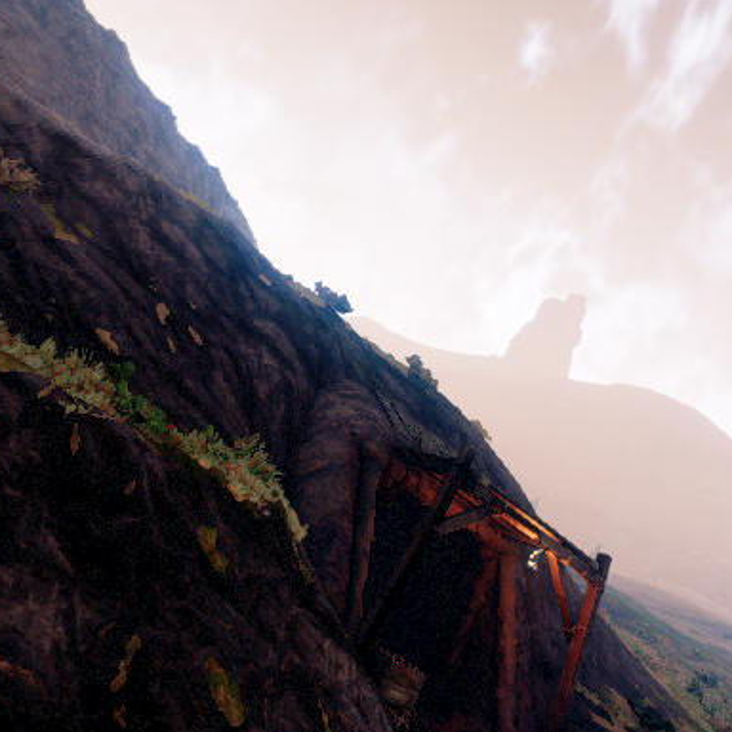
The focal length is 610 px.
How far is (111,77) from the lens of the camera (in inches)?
1316

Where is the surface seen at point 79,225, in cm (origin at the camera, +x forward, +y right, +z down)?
(1124, -564, -275)

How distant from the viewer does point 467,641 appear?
15.3 metres

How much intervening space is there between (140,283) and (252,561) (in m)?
7.00

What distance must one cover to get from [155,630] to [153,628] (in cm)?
2

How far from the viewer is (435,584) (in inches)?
668

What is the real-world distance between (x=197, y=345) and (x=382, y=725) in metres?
6.96

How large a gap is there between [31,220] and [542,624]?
14797 millimetres

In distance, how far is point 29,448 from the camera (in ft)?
16.6

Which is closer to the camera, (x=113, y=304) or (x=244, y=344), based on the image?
(x=113, y=304)

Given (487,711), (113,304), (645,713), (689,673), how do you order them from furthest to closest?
(689,673)
(645,713)
(487,711)
(113,304)

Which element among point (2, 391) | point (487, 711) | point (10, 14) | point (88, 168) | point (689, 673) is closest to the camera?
point (2, 391)

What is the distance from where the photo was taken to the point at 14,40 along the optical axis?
26731 millimetres

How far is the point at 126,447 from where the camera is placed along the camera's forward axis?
5539 millimetres

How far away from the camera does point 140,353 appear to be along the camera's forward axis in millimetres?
9197

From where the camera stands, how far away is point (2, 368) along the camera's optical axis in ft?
18.0

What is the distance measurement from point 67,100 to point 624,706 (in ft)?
105

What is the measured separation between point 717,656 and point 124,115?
5575cm

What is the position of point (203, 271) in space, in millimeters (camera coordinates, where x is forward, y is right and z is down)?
(13303, -3718, -2153)

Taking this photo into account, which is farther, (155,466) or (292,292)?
(292,292)

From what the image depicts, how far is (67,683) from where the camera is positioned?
13.1 ft

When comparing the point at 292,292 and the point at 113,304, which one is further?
the point at 292,292

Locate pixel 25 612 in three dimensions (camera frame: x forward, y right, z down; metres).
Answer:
(4.17, -2.34, 1.67)
